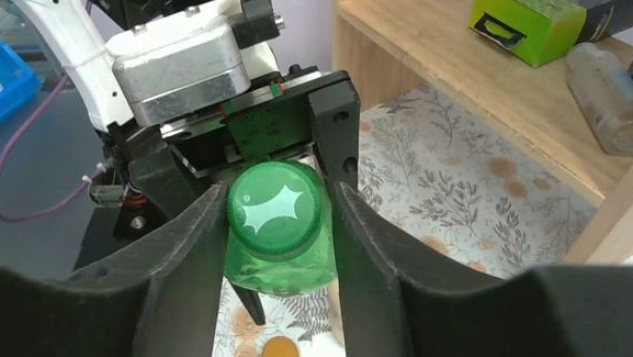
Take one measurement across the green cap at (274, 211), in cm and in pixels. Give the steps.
Real span ≈ 2.9 cm
Opposite edges: (271, 163), (278, 260)
Apparent span = sqrt((278 - 271)^2 + (260 - 163)^2) = 97 px
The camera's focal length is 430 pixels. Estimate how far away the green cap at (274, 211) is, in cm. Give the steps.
Depth = focal length * real span / apparent span = 430 * 2.9 / 97 = 12.9 cm
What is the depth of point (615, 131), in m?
0.334
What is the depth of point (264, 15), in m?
0.145
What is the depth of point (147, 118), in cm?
14.4
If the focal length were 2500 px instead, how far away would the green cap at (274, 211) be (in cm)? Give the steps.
Depth = focal length * real span / apparent span = 2500 * 2.9 / 97 = 74.7 cm
